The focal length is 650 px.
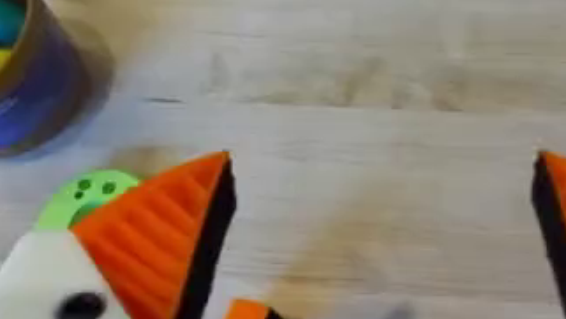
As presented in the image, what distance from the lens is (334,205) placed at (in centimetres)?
46.2

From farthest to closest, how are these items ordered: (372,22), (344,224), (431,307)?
(372,22) → (344,224) → (431,307)

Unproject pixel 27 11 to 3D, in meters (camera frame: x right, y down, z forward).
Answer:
(-0.189, -0.112, 0.510)

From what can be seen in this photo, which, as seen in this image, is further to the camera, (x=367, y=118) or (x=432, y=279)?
(x=367, y=118)

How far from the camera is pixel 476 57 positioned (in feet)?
1.588

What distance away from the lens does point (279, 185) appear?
478 millimetres

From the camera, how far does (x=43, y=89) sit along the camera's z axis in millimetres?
491

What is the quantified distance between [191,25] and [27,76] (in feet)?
0.463

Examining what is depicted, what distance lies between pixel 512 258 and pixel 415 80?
6.07 inches

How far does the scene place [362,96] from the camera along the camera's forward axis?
1.614 feet

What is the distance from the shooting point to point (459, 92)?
0.475 metres

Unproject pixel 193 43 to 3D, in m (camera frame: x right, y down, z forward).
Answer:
(-0.073, -0.097, 0.547)

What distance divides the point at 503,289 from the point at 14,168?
1.245ft

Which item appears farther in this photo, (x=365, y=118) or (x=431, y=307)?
(x=365, y=118)

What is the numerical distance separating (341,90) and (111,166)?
185 millimetres

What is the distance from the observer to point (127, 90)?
54.2 centimetres

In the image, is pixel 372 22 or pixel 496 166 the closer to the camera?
pixel 496 166

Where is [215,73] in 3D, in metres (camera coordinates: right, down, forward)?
(-0.053, -0.070, 0.531)

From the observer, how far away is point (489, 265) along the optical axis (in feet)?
1.377

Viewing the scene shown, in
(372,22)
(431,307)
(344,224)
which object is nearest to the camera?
(431,307)

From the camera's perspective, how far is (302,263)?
17.73 inches

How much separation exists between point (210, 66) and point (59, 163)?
0.138 meters

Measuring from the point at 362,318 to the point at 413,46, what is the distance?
214 millimetres
